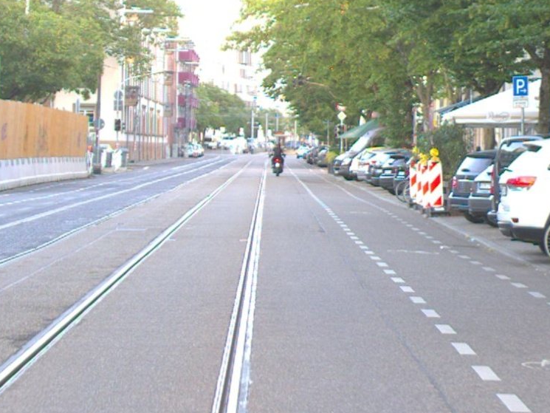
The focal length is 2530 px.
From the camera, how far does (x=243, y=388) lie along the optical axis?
52.1 feet

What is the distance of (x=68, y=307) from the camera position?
74.8 ft

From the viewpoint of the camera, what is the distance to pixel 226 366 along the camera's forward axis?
17265 millimetres

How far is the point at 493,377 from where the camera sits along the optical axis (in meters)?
17.2

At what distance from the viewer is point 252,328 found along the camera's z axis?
20505 mm
